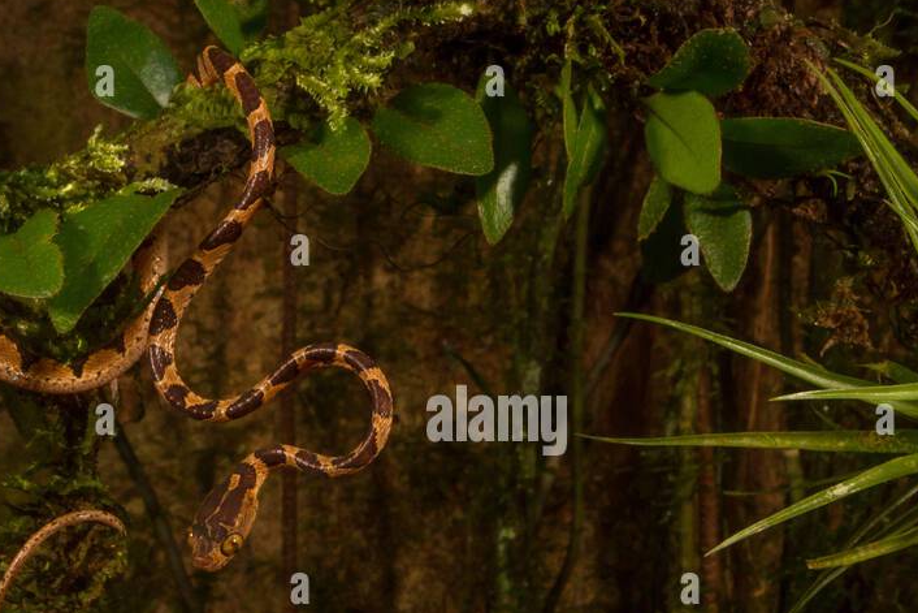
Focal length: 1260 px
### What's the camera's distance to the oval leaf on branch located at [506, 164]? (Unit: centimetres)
38.2 cm

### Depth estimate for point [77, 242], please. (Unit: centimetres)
33.5 cm

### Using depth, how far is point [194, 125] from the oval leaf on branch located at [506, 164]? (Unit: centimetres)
9.2 cm

